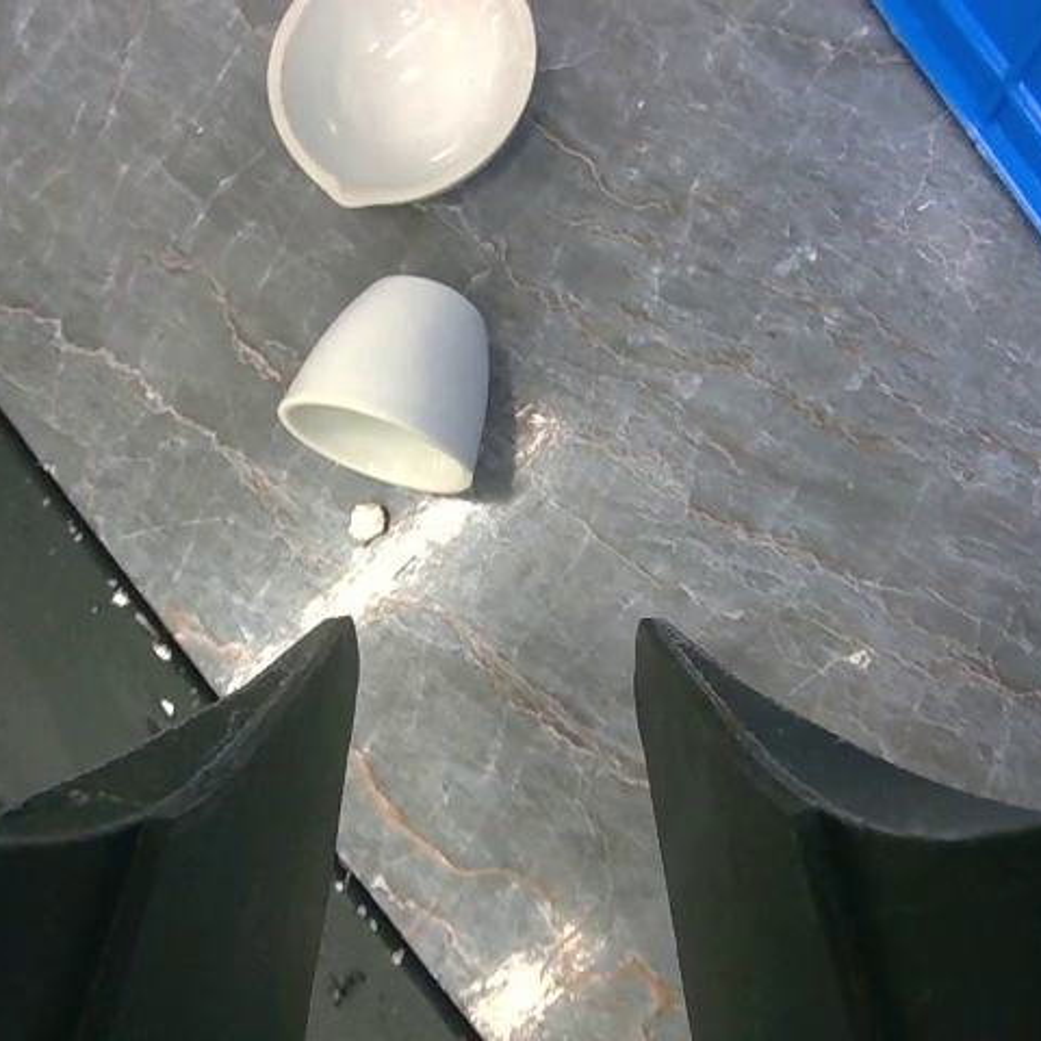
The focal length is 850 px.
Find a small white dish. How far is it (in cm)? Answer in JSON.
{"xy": [397, 96], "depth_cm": 20.8}
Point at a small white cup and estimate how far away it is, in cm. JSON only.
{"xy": [389, 395], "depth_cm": 17.0}
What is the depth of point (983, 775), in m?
0.18
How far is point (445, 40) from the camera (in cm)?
20.4
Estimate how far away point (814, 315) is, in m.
0.20
